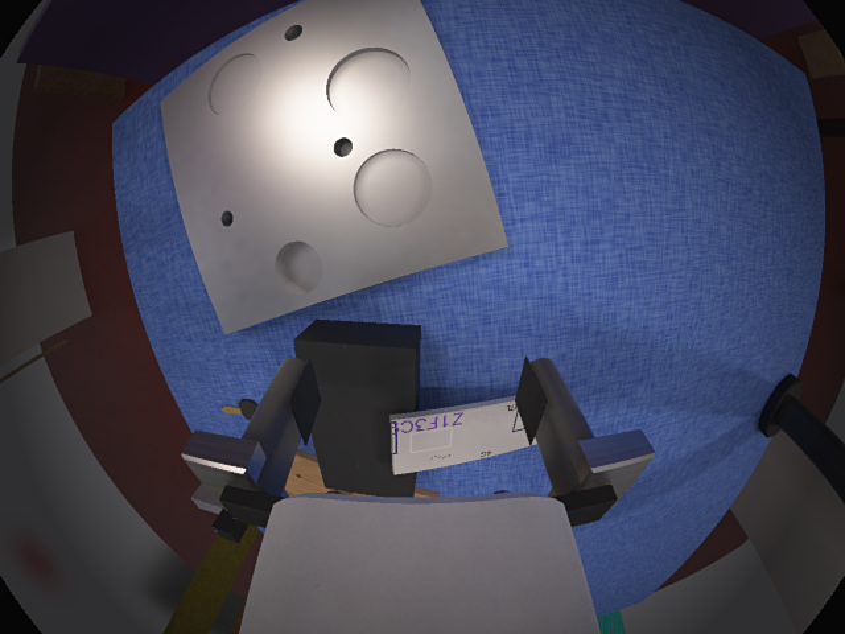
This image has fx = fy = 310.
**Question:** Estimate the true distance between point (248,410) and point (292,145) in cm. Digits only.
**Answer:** 21.8

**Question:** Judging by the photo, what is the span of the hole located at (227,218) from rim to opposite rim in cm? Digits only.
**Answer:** 1.1

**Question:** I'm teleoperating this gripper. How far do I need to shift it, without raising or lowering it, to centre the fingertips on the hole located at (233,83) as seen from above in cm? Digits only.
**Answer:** 20.7

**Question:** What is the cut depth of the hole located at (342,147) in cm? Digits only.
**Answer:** 1.3

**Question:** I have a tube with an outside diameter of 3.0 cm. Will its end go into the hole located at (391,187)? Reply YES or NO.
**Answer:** YES

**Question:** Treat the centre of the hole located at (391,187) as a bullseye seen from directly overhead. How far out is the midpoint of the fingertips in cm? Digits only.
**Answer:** 7.9

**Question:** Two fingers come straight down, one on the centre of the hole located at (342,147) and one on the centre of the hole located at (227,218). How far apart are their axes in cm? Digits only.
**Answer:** 9.1

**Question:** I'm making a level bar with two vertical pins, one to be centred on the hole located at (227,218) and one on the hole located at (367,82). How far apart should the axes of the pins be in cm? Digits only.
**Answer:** 12.2

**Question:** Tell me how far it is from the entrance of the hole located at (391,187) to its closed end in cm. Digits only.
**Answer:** 0.5

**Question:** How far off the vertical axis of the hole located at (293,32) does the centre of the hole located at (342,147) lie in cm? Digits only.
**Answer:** 9.5

